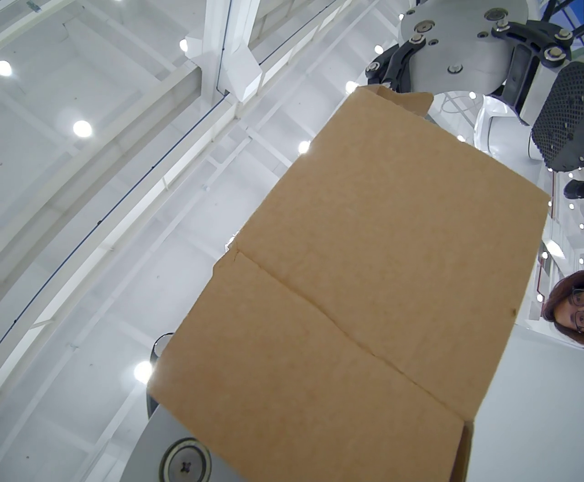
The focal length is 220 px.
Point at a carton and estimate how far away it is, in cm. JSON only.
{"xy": [343, 342], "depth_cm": 4.8}
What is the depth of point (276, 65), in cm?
314.3
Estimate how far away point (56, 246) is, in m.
2.663
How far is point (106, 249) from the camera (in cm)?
263.0
